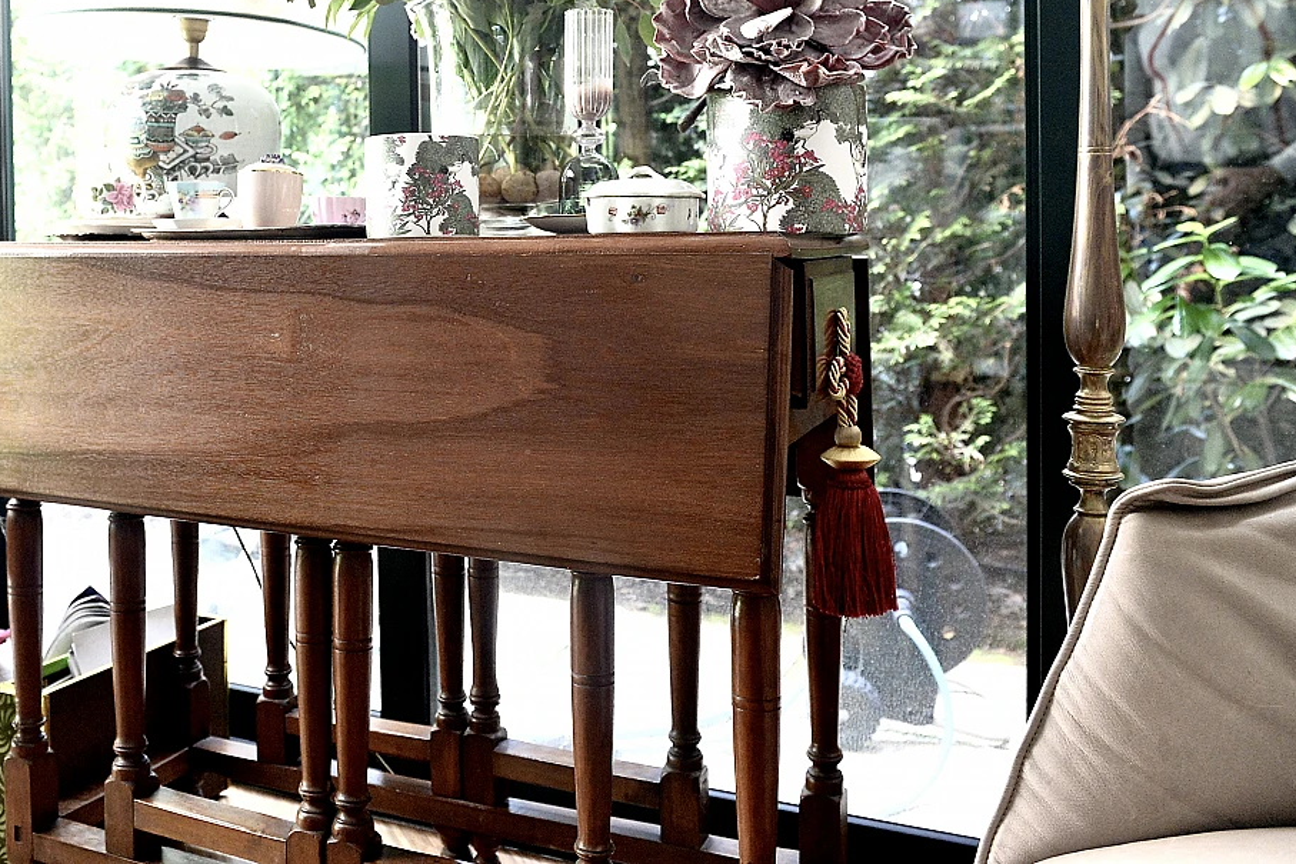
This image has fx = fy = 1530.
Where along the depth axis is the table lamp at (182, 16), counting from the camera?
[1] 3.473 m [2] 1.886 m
2
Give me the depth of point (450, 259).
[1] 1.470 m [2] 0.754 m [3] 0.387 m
1
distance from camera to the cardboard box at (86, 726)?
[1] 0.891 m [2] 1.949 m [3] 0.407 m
2
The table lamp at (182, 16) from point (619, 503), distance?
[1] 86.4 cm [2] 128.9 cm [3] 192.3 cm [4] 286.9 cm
1
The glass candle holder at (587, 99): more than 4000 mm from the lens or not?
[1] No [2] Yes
1
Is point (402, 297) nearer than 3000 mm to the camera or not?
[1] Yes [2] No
1
